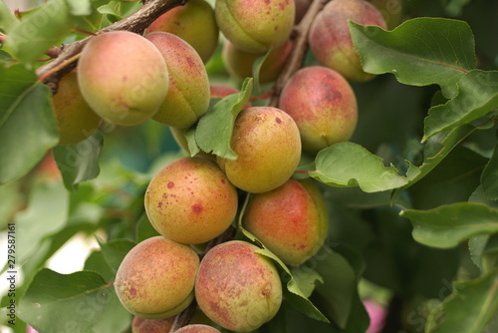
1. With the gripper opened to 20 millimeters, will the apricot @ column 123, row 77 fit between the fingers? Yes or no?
no
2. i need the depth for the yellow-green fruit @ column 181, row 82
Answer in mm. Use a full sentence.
The yellow-green fruit @ column 181, row 82 sits 446 millimeters from the camera.
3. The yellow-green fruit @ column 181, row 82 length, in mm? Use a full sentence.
Along its longest axis, the yellow-green fruit @ column 181, row 82 measures 46 millimeters.
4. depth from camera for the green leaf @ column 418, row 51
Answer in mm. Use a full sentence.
The estimated depth of the green leaf @ column 418, row 51 from the camera is 463 millimeters.
